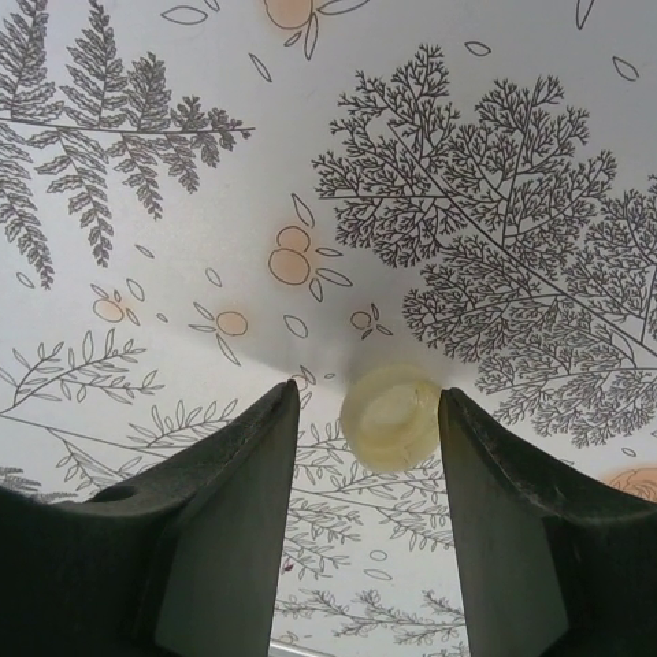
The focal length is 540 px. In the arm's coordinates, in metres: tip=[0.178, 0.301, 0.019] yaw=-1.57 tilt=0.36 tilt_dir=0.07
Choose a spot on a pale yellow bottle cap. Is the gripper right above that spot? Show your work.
Pale yellow bottle cap: pixel (390, 407)
Going straight down, the gripper lands at: (368, 378)
Error right in the picture ≈ 0.007 m
Error up in the picture ≈ -0.007 m
Picture right, in the arm's axes = (cos(yaw), sin(yaw)) = (cos(-1.57), sin(-1.57)) = (0.001, -1.000)
Picture up, in the arm's axes = (-sin(yaw), cos(yaw)) = (1.000, 0.001)
Move = error right × picture right + error up × picture up = 0.007 × (0.001, -1.000) + (-0.007) × (1.000, 0.001) = (-0.007, -0.007) m
Target = tip + move = (0.178, 0.301) + (-0.007, -0.007) = (0.171, 0.294) m
Distance to move = √((-0.007)² + (-0.007)²) = 0.010 m
Lined up (within 0.02 m)? 0.010 < 0.02, so yes
